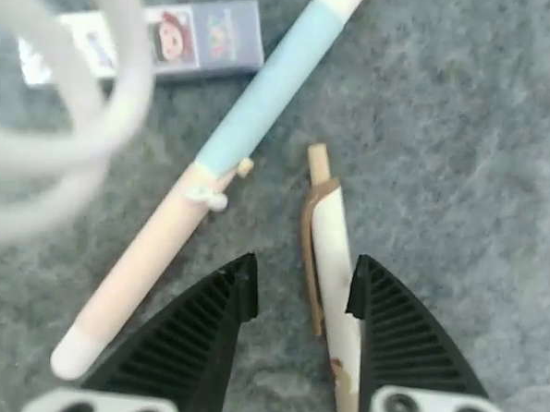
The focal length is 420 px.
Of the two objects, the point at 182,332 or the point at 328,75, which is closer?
the point at 182,332

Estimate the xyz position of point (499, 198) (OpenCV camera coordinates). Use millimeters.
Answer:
(80, -3, 147)

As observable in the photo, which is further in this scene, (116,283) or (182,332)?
(116,283)

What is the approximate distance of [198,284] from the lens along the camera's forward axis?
0.113 meters

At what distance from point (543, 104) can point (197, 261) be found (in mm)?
134

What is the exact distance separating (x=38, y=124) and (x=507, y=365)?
177 millimetres

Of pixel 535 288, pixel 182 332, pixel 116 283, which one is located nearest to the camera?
pixel 182 332

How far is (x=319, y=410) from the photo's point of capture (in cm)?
14.1

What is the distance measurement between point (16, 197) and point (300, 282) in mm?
90

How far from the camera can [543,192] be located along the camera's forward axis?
149 millimetres

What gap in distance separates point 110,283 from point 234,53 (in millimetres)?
74

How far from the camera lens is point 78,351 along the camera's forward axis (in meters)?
0.120

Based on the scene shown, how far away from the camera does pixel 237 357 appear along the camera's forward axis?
13.7cm

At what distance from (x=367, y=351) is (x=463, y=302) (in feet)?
0.239

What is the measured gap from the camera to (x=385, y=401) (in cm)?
7.4

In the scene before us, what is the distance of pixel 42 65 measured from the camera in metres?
0.119

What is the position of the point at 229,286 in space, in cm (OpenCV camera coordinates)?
(-1.2, 2.2, 11.5)

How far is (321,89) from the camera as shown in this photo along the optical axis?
13.6cm

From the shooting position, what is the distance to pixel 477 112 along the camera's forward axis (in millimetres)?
144

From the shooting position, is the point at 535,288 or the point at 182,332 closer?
the point at 182,332

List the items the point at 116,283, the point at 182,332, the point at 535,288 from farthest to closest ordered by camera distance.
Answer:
the point at 535,288
the point at 116,283
the point at 182,332

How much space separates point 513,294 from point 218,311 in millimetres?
110

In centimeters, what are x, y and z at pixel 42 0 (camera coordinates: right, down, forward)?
(-6.7, -6.0, 12.2)
